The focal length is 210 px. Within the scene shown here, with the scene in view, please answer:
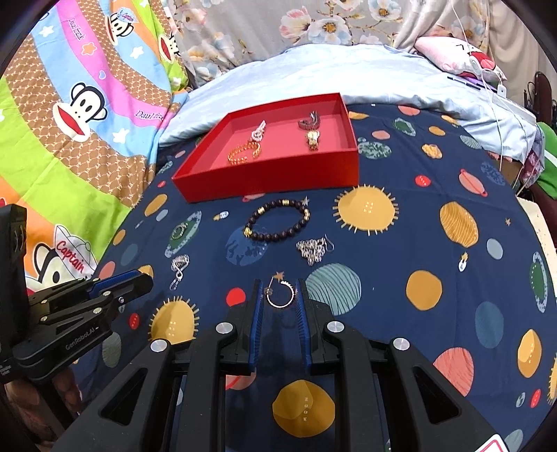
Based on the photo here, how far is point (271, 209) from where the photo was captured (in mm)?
249

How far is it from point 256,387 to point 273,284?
0.093 meters

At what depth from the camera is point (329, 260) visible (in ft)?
0.626

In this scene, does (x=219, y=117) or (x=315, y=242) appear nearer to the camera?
(x=315, y=242)

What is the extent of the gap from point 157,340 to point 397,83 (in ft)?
2.063

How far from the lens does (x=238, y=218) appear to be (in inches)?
10.05

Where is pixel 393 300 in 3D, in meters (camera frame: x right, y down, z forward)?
(0.092, 0.054, 0.151)

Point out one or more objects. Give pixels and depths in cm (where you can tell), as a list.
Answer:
- silver cluster earring (313,249): 20.2 cm
- cartoon monkey blanket (70,122)
- red tray (272,177): 24.4 cm
- silver chain (179,266)
- silver hoop earring (280,296)
- dark bead bracelet (277,221)

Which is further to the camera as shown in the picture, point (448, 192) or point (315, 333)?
point (448, 192)

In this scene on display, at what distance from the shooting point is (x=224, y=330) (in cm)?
7.3

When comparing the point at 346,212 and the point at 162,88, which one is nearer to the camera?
the point at 346,212

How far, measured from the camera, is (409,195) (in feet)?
0.684

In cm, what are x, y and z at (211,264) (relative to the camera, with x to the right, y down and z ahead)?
(-7.4, 3.2, 22.4)

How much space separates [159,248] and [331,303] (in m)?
0.232

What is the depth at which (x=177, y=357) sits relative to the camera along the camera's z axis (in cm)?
6.4

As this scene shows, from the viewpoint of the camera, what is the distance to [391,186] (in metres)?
0.223

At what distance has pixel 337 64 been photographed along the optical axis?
618 mm

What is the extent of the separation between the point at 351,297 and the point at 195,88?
129.5 centimetres
